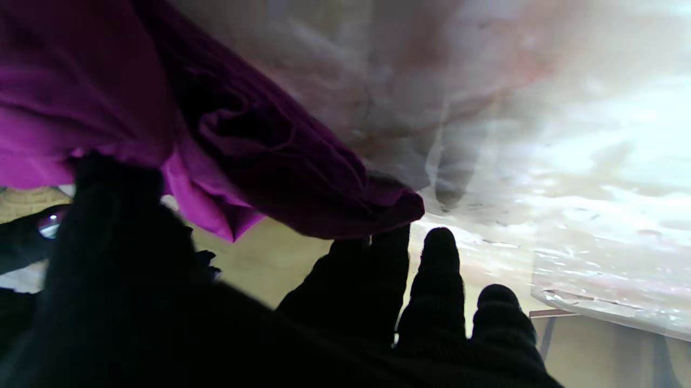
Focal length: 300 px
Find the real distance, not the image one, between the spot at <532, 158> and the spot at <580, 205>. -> 4.3 centimetres
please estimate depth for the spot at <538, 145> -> 8.6 centimetres
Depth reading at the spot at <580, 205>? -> 11.5 centimetres
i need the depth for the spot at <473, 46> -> 6.1 centimetres
